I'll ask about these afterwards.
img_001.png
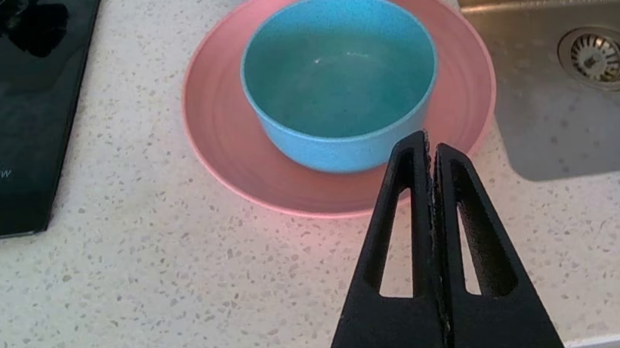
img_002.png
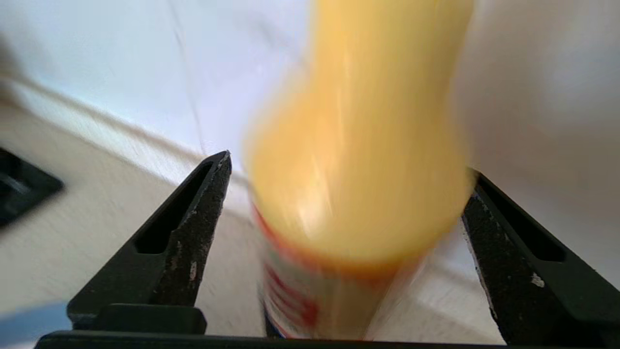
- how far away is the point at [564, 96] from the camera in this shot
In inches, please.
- around 5.8in
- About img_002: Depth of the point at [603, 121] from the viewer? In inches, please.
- around 5.8in
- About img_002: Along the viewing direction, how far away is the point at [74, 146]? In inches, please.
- around 13.6in
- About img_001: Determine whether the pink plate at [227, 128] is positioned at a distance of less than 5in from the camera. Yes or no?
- no
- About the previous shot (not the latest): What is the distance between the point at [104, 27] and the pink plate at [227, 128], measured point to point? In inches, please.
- around 6.2in
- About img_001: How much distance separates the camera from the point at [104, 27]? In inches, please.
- around 15.8in
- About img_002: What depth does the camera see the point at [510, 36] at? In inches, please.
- around 5.6in
